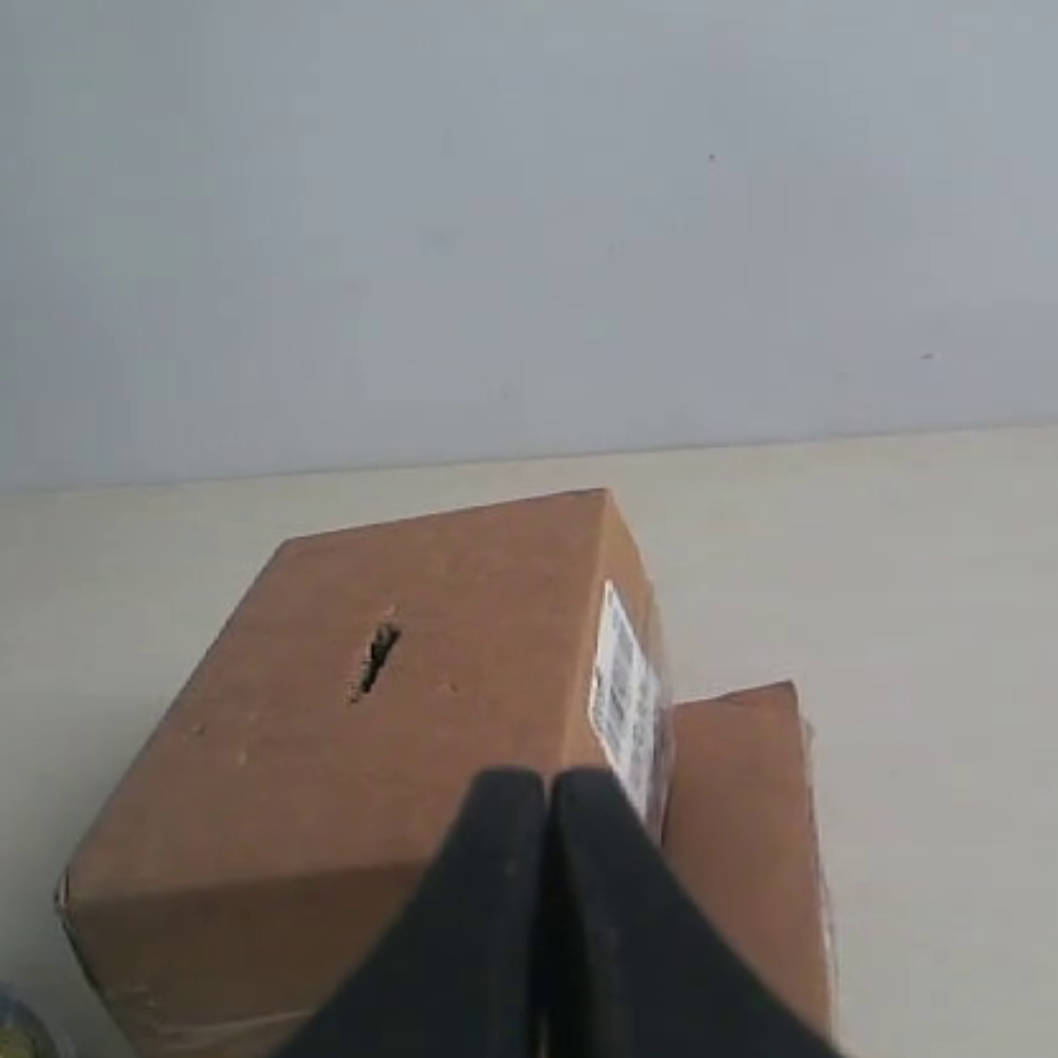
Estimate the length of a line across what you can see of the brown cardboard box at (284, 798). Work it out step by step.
Real size: about 21.6 cm
Edges: (66, 931), (645, 580)
Size in pixels = sqrt((645 - 66)^2 + (931 - 580)^2) = 677 px
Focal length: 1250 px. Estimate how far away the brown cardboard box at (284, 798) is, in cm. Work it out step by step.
Distance from the camera = focal length * real size / size in pixels = 1250 * 21.6 / 677 = 39.9 cm
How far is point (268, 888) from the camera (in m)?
0.305
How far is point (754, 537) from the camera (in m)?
0.619
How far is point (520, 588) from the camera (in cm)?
40.2
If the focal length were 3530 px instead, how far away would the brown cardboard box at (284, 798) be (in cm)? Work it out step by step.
Distance from the camera = focal length * real size / size in pixels = 3530 * 21.6 / 677 = 112.6 cm
